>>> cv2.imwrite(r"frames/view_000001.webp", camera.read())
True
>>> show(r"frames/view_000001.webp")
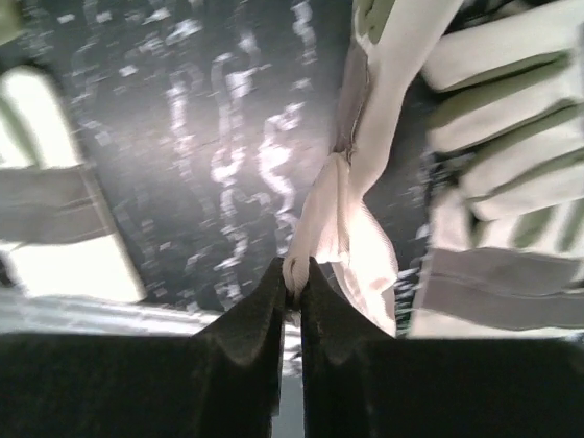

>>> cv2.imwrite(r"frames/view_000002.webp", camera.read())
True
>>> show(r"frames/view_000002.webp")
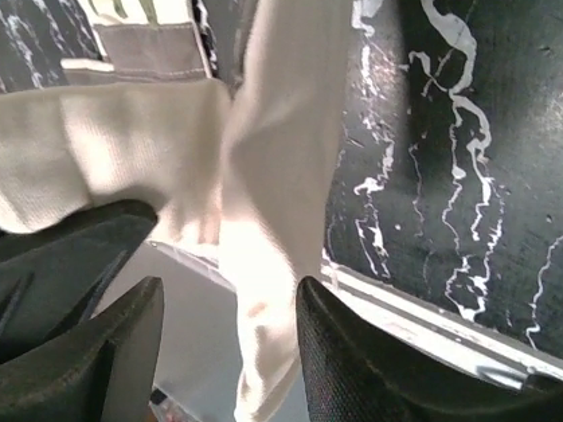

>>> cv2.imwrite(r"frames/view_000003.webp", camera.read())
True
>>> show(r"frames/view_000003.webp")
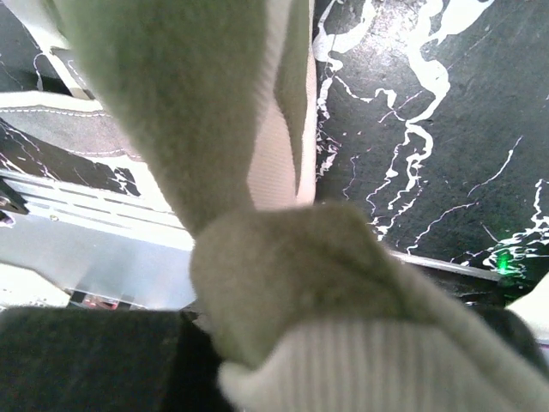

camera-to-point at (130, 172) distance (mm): 278
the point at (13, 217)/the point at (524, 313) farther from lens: point at (13, 217)
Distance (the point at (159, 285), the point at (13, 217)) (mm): 236
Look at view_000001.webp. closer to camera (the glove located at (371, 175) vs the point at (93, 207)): glove located at (371, 175)
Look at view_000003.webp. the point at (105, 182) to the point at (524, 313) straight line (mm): 391
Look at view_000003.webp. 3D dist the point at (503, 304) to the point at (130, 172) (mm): 344
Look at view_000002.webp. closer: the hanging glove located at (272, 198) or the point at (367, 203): hanging glove located at (272, 198)
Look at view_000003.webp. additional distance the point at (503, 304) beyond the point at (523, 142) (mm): 129
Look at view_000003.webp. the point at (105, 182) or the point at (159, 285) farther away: point at (159, 285)
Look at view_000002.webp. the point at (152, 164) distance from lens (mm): 131
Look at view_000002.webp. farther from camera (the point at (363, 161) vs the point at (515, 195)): point at (363, 161)
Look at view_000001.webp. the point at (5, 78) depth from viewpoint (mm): 298
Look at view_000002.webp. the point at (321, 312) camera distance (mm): 111
